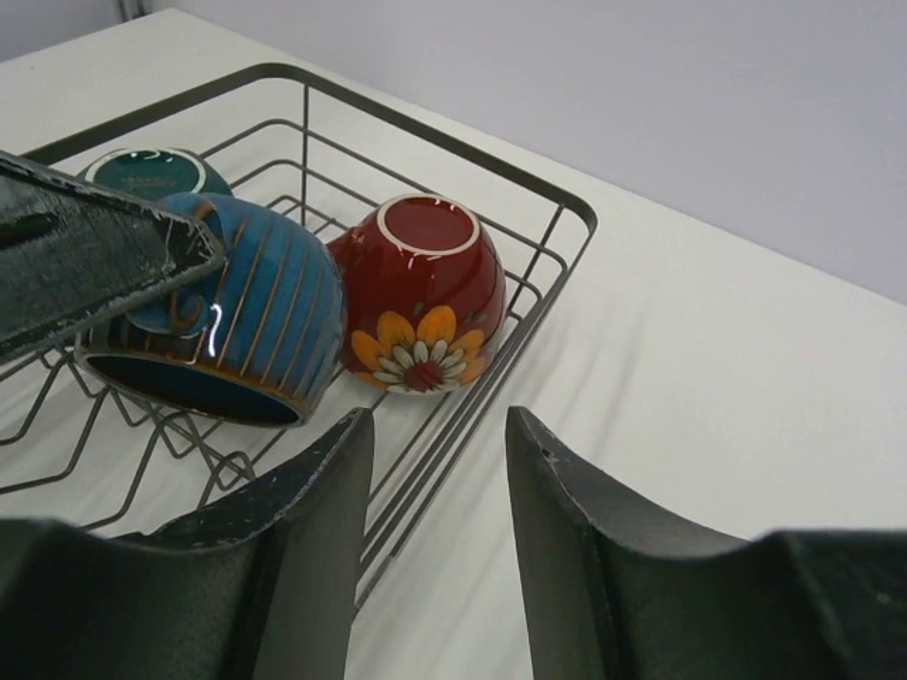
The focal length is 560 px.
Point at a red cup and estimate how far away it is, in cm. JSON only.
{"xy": [420, 262], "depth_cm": 28.3}
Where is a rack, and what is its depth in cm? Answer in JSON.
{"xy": [316, 176], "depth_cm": 44.6}
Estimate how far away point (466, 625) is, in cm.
27.1
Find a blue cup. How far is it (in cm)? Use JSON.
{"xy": [241, 346], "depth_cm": 16.2}
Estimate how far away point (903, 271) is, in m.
0.505
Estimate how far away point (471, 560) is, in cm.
29.2
